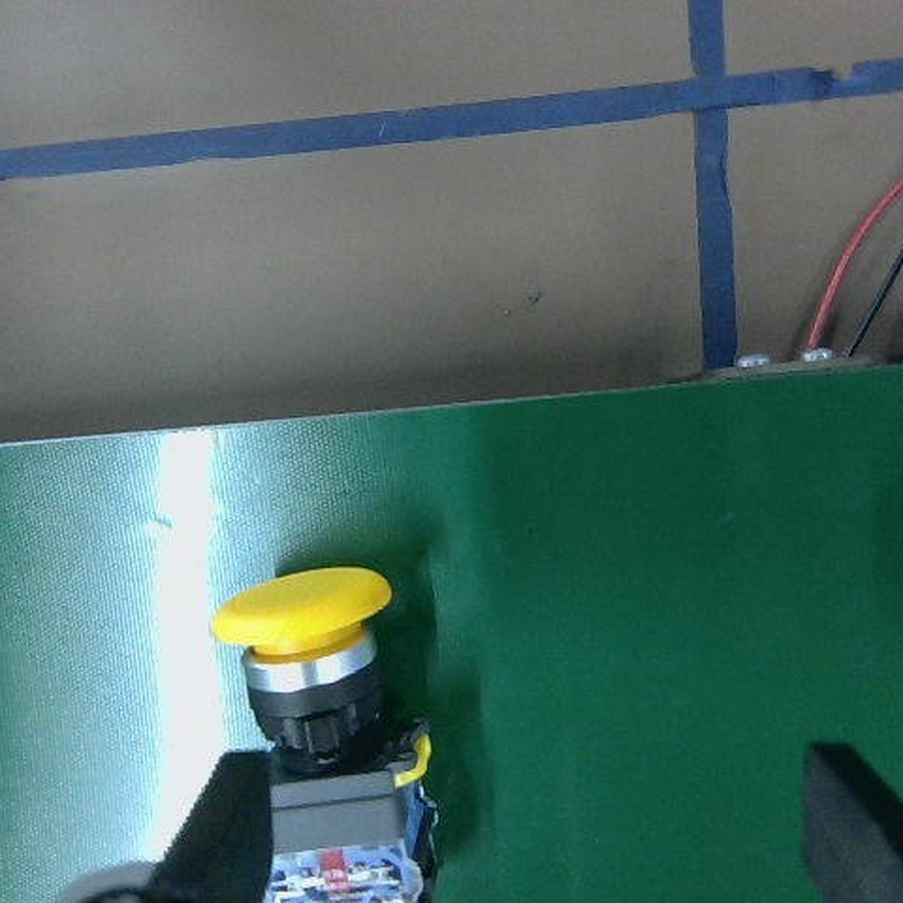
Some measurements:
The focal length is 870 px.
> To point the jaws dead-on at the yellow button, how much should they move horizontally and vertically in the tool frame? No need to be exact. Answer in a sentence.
Aiming the tool tip at the yellow button without moving forward requires 46 mm left and 19 mm up.
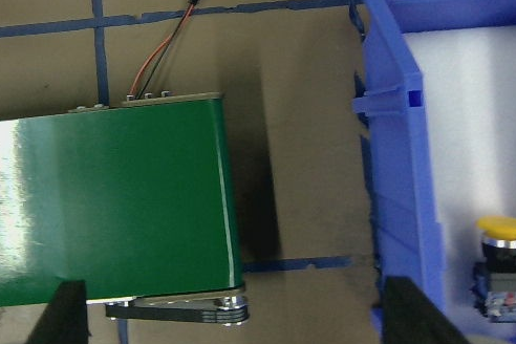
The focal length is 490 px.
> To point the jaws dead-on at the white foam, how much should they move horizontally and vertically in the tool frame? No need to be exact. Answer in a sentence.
Aiming the tool tip at the white foam without moving forward requires 220 mm right and 67 mm up.
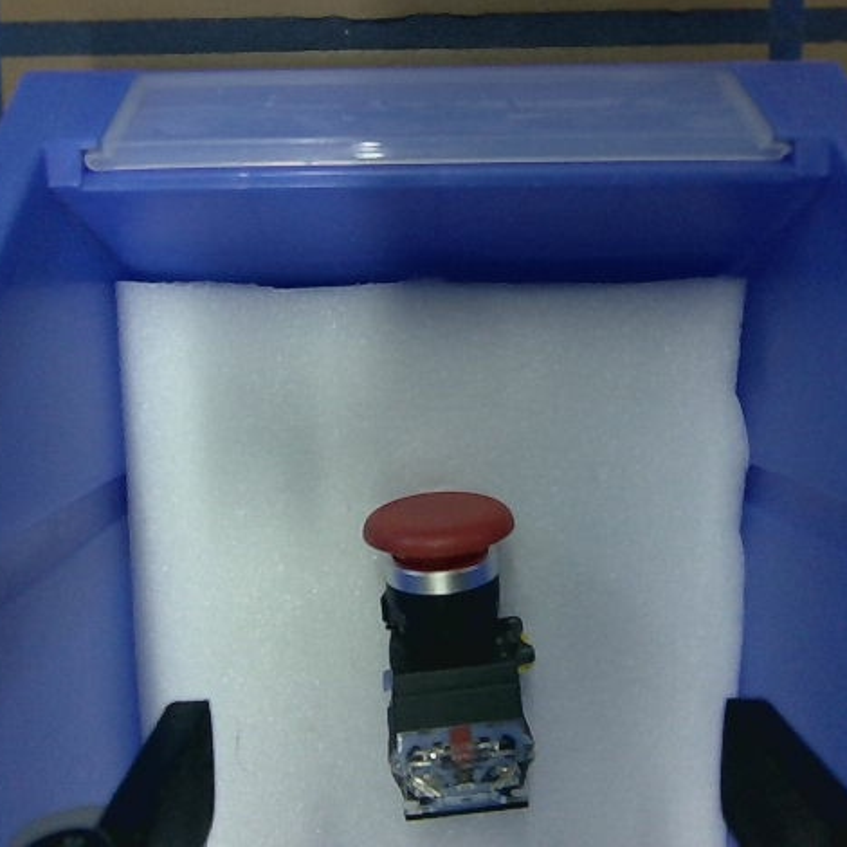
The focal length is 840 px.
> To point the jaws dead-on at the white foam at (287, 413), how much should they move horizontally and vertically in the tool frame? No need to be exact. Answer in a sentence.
Aiming the tool tip at the white foam without moving forward requires 47 mm left and 51 mm up.
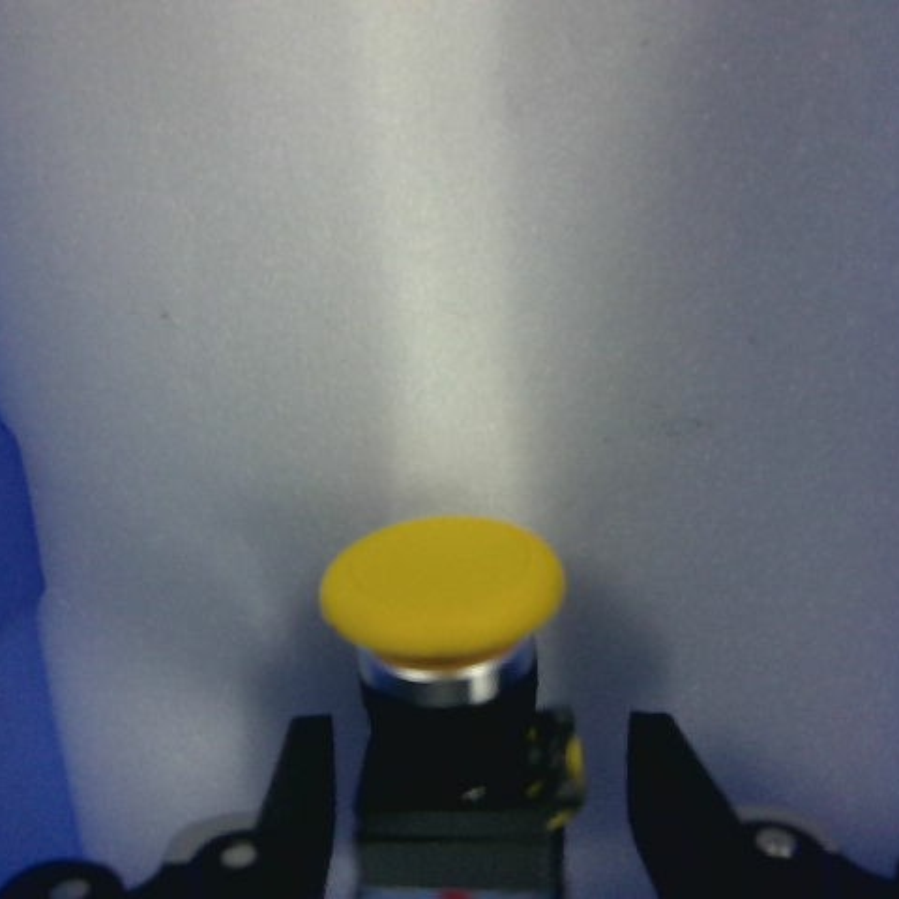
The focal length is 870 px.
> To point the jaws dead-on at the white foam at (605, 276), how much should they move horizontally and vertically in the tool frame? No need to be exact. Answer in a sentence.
Aiming the tool tip at the white foam without moving forward requires 21 mm right and 88 mm up.
